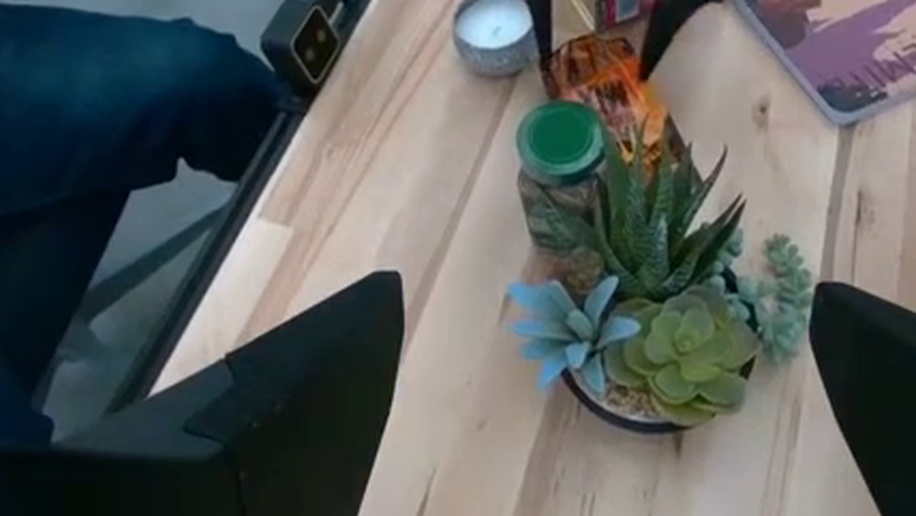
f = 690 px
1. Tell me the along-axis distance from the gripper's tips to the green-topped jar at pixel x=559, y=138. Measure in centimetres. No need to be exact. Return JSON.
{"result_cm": 23}
